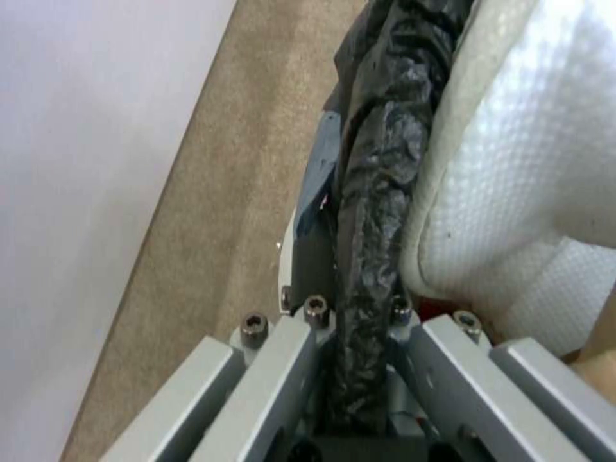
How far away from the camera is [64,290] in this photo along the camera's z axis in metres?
0.344

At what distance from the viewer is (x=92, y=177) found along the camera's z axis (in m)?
0.357

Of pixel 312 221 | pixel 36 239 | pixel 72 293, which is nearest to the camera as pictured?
pixel 312 221

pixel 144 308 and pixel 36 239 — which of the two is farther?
pixel 144 308

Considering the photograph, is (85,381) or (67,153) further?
(85,381)

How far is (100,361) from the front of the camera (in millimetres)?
429

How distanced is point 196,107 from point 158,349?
1.070ft

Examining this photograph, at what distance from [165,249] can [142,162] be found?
105mm

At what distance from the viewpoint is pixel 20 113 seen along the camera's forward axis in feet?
0.870

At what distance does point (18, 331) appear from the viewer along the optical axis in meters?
0.302

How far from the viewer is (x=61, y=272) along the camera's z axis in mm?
337

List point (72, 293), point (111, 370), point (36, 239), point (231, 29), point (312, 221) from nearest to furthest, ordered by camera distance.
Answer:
1. point (312, 221)
2. point (36, 239)
3. point (72, 293)
4. point (111, 370)
5. point (231, 29)

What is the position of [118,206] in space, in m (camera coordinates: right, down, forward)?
(-0.246, -0.023, 0.409)

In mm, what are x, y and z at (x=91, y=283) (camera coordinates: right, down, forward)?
(-265, 49, 385)

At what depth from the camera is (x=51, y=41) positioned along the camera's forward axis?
28.2 centimetres

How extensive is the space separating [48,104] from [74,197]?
7.8cm

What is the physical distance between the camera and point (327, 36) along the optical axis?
0.668 metres

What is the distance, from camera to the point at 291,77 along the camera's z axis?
622 millimetres

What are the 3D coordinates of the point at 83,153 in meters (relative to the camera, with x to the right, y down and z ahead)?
(-0.241, -0.062, 0.337)

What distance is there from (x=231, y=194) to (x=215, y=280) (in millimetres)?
114

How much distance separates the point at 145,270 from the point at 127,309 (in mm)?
48

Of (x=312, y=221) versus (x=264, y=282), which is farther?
(x=264, y=282)

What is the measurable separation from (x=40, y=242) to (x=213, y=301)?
213mm
